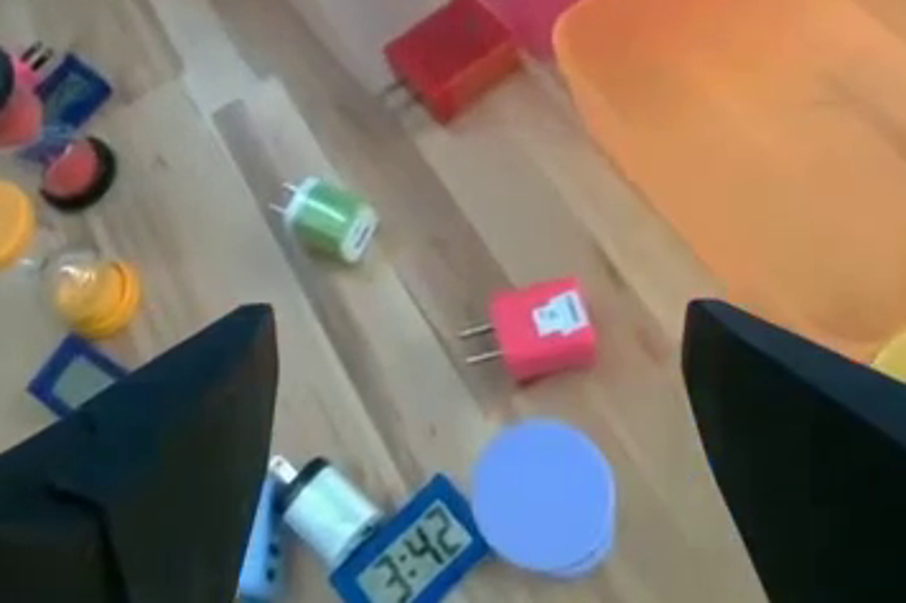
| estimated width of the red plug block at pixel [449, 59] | 5.7 cm |
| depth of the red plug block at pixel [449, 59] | 42.1 cm |
